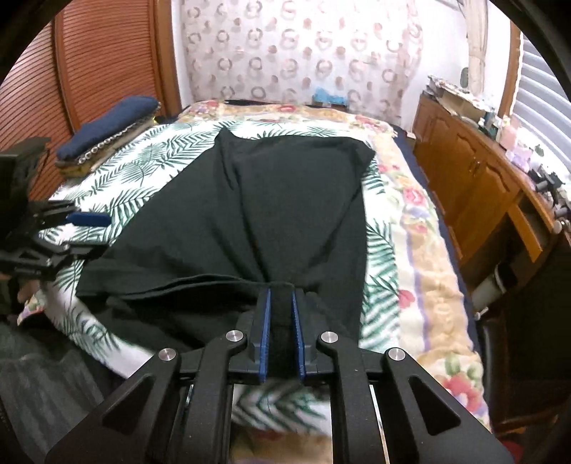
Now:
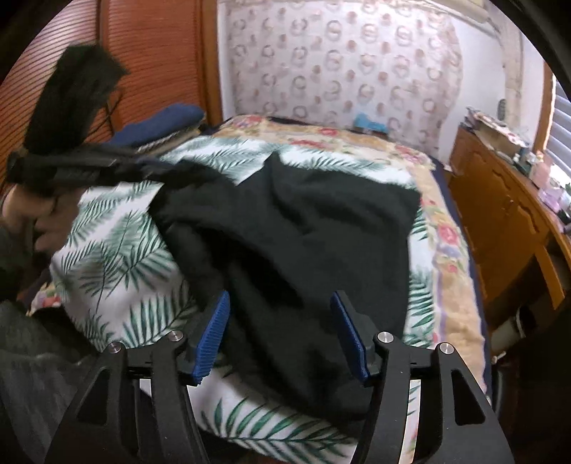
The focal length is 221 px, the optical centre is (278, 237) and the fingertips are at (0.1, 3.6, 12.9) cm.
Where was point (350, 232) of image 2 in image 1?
[301, 194]
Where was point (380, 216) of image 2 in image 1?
[332, 174]
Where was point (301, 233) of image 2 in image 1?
[252, 201]
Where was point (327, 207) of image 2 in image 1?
[277, 172]
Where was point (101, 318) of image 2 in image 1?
[75, 311]
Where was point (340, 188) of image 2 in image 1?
[290, 151]
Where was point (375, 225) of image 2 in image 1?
[327, 184]
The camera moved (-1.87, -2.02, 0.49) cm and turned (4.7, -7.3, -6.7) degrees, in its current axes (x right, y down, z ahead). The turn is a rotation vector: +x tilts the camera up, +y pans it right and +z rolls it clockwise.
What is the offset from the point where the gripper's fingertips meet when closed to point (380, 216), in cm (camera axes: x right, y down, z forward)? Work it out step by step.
Match in image 1: (332, 174)
Lens distortion: small
Without the rotation = (332, 174) rotated by (-4.7, 7.3, 6.7) degrees = (368, 199)
Disparity in y = 199 - 216 = -17 px
Pixels from centre = 199 - 237 = -38 px
Depth = (focal length · move down - pixels from centre · move ahead) / disparity = (221 · (-2.02) - (-38) · 0.49) / (-17) = (-446.42 - (-18.62)) / (-17) = -427.8 / (-17) = 25.2 cm
Right of the camera ≈ 12.5 cm
Down from the camera ≈ -2.5 cm
Offset = (right, down, depth) - fingertips = (12.5, -2.5, 25.2) - (0.1, 3.6, 12.9) = (12.4, -6.1, 12.3) cm
Between the fingers? no
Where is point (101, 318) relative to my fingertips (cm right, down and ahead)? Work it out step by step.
Match in image 1: (75, 311)
Lens distortion: too large to triangulate
Depth ≈ 16.9 cm
Right of the camera ≈ -19.2 cm
Down from the camera ≈ 8.8 cm
Offset = (right, down, depth) - fingertips = (-19.2, 8.8, 16.9) - (0.1, 3.6, 12.9) = (-19.3, 5.2, 4.0) cm
Between the fingers? no
